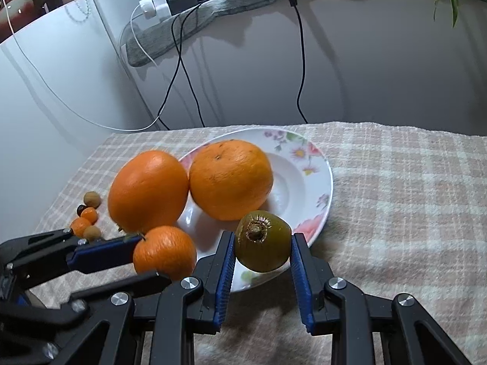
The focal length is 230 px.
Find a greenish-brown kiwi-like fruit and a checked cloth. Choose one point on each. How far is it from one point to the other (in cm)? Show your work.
Greenish-brown kiwi-like fruit: pixel (263, 246), depth ≈ 10.7 cm
Checked cloth: pixel (429, 206), depth ≈ 16.3 cm
Difference across the image ≈ 14.6 cm
Depth difference = 16.3 - 10.7 = 5.6 cm
Straight-line distance = sqrt(difference across the image^2 + depth difference^2) = sqrt(14.6^2 + 5.6^2) = 15.6 cm
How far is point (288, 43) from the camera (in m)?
0.356
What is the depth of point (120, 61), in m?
0.497
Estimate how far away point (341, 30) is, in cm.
30.3
